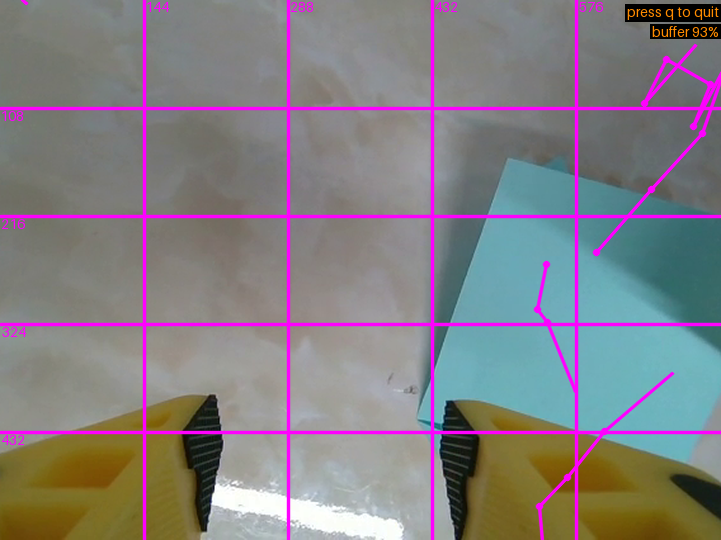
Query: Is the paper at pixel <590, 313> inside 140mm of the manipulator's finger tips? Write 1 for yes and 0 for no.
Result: 1
